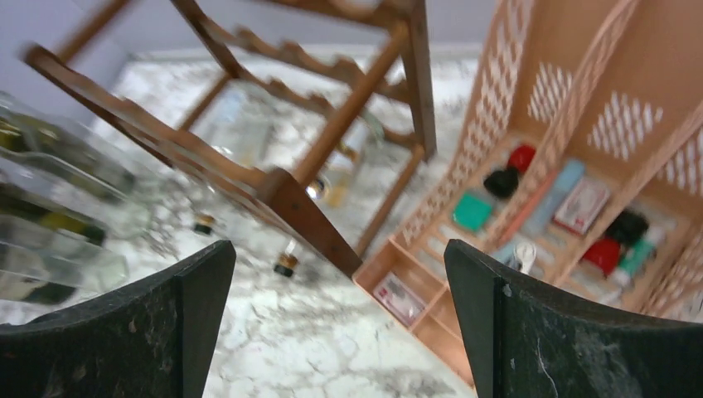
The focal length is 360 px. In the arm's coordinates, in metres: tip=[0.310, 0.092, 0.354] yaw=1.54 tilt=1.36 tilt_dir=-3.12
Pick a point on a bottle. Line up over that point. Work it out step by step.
Bottle: at (637, 254)
Where the gripper would land: (409, 334)
Gap right in the image: about 0.258 m
Gap up in the image: about 0.080 m
Image right, in the arm's axes = (cos(yaw), sin(yaw)) = (cos(1.54), sin(1.54)) = (0.031, 1.000)
Image up, in the arm's axes = (-sin(yaw), cos(yaw)) = (-1.000, 0.031)
Move = gap right * image right + gap up * image up = 0.258 * (0.031, 1.000) + 0.080 * (-1.000, 0.031) = (-0.072, 0.260) m
New position = tip + move = (0.310, 0.092) + (-0.072, 0.260) = (0.238, 0.352) m
Length of the move = sqrt((-0.072)^2 + 0.260^2) = 0.270 m
Lined up before moving (within 0.02 m)? 0.270 >= 0.02, so no
